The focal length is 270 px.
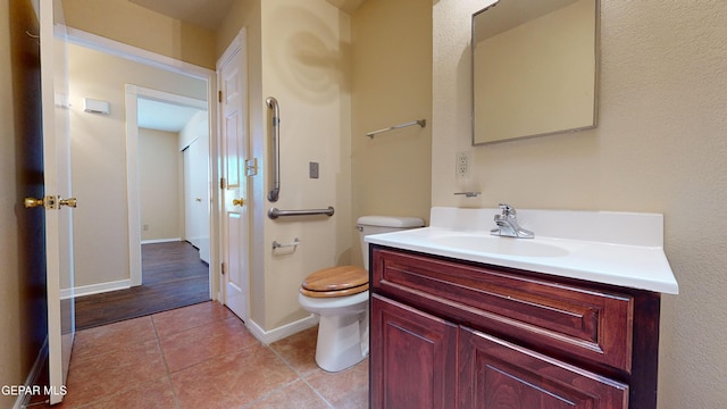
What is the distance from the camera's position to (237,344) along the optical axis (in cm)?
170

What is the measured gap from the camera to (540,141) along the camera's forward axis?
3.43 feet

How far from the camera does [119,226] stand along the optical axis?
2.68 meters

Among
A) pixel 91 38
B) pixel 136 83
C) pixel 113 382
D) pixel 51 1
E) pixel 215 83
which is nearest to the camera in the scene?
pixel 51 1

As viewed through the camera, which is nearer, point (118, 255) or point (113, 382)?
point (113, 382)

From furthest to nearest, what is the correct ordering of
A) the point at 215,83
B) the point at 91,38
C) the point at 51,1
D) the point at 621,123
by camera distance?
the point at 215,83 → the point at 91,38 → the point at 51,1 → the point at 621,123

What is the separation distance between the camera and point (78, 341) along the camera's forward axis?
5.65 feet

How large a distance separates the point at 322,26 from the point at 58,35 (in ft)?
4.56

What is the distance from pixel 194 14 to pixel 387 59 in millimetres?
1513

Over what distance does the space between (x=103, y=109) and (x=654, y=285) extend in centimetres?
383

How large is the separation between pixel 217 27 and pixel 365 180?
1.77m

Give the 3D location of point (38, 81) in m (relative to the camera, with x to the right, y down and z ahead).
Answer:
(-1.89, -0.72, 1.58)

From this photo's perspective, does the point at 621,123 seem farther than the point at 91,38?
No

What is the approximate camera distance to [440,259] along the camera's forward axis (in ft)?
2.64

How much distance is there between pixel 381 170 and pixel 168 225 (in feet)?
18.3

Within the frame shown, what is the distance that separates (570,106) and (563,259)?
2.02 feet

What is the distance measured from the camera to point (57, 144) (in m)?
1.24

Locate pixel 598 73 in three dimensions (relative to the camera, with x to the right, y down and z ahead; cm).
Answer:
(78, -44, 91)

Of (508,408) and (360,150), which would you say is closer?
(508,408)

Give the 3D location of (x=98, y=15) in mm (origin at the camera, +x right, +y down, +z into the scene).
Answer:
(-1766, -1259, 1815)

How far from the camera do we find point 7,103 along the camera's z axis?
1.12 meters

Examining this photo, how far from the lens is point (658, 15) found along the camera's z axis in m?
0.82

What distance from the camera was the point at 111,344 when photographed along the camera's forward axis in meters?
1.68
